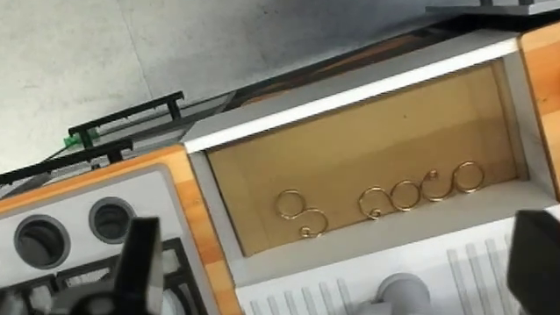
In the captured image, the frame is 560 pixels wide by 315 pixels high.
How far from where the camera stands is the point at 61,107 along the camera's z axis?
123.9 cm

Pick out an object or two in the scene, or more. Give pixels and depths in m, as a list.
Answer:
- sink (355, 97): 0.698 m

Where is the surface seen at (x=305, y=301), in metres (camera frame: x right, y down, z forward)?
(0.026, 0.154, 0.690)

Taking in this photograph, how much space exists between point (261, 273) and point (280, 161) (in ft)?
0.42

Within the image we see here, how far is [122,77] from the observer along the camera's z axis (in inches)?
48.11

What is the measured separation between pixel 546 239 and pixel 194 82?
3.648 ft

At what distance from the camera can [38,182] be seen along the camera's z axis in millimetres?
725

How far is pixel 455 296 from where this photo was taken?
682 mm

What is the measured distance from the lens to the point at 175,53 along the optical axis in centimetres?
121.1

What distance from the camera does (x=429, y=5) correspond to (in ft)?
3.83

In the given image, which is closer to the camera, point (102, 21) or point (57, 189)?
point (57, 189)

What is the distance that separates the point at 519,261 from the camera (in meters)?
0.16

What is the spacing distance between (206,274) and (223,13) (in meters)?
0.65

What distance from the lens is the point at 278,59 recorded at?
1.21m

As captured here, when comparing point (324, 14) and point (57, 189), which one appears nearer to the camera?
point (57, 189)

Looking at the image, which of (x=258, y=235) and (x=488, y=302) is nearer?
(x=488, y=302)

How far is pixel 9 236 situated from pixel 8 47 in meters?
0.67

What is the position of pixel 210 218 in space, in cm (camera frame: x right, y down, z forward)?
(-7.4, 6.5, 67.4)
